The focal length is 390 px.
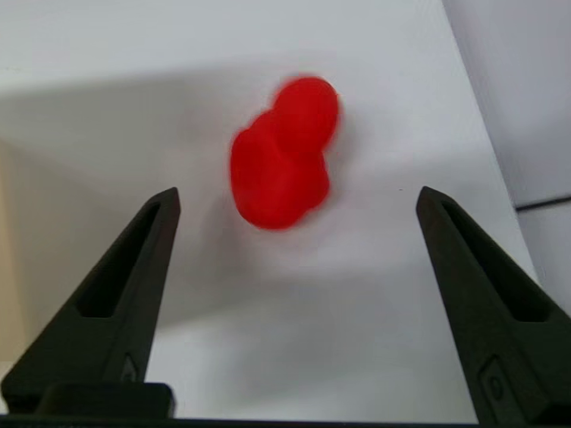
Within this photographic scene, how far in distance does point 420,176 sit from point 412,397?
0.369 feet

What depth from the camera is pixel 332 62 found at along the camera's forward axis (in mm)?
212

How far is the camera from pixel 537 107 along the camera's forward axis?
0.198 metres

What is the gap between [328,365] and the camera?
0.175 meters

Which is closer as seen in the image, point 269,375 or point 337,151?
point 269,375

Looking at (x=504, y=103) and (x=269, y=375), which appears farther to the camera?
(x=504, y=103)

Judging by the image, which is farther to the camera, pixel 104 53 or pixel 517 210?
pixel 517 210

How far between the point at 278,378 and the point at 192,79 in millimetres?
144

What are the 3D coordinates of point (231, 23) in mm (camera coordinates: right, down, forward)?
(-28, -99, 197)

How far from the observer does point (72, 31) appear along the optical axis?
0.556 ft

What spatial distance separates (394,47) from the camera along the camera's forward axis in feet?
0.754

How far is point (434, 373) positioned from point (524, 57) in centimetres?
16.3

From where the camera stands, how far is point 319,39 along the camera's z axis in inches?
8.39

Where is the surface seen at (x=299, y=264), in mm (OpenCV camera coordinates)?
(6, 24, 181)

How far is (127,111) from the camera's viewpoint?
0.554 ft

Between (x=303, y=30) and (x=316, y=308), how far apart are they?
0.485 feet

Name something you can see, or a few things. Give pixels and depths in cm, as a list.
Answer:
- white bench (295,333): 17.3 cm
- red duck (282,157): 15.8 cm

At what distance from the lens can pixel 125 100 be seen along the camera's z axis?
0.557ft
